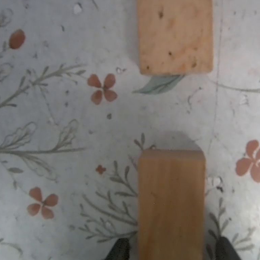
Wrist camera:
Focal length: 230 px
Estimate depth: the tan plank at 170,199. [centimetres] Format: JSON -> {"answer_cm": 8.1}
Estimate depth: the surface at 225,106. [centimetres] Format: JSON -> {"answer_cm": 8.3}
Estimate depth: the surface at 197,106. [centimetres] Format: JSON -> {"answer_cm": 8.5}
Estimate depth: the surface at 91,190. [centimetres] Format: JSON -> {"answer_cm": 10.1}
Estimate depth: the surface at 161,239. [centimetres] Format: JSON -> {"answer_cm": 8.4}
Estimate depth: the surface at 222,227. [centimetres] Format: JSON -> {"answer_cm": 9.1}
